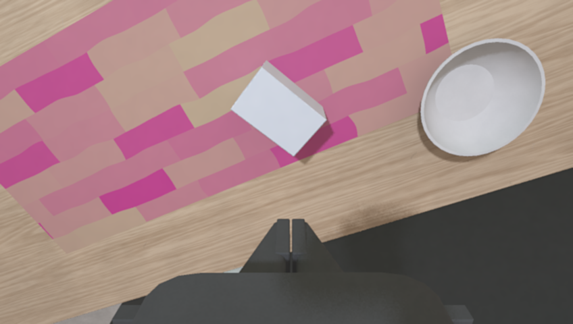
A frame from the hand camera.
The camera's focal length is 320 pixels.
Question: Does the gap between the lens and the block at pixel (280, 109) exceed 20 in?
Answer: no

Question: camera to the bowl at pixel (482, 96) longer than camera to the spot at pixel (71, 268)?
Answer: no

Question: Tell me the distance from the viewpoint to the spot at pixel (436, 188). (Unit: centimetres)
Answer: That's 39.3 cm.

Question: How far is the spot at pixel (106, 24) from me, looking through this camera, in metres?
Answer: Somewhere near 0.321 m.

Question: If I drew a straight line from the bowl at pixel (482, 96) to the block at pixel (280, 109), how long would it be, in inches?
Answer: They're about 8.7 in apart.

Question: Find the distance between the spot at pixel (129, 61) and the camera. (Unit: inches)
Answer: The spot at pixel (129, 61) sits about 13.2 in away.

